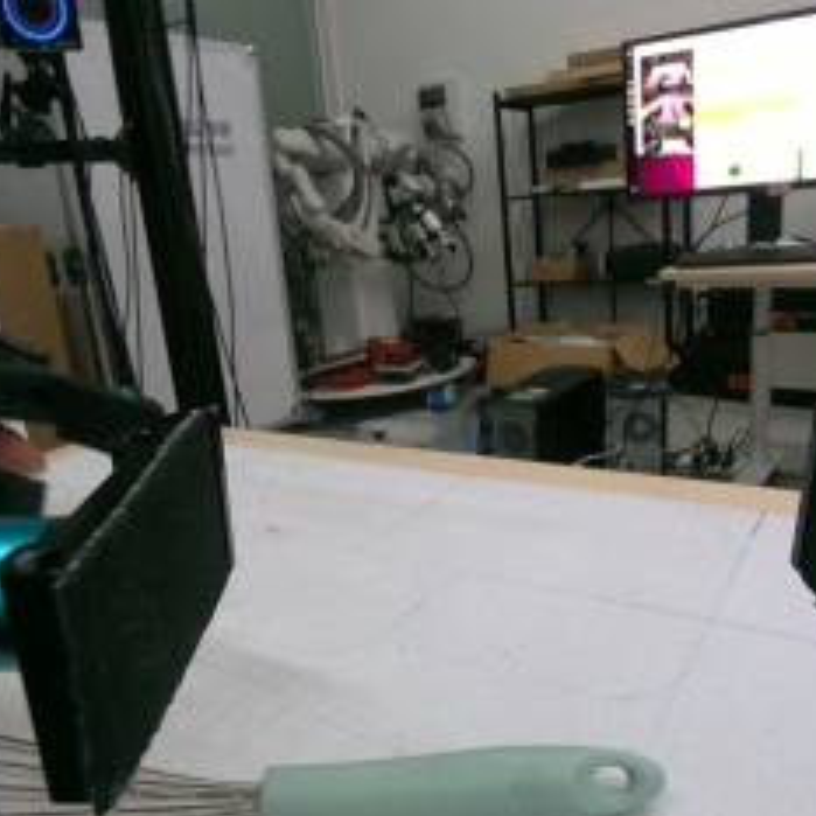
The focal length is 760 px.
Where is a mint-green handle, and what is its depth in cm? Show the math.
Location: (499, 789)
Edge pixels: (259, 805), (664, 780)
Apparent size = √((664 - 259)² + (805 - 780)²) = 406 px
True size ≈ 12.6 cm
Depth = focal length · true size / apparent size = 760 · 12.6 / 406 = 23.6 cm
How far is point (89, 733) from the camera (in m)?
0.064
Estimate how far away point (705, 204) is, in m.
2.989
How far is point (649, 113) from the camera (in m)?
1.818
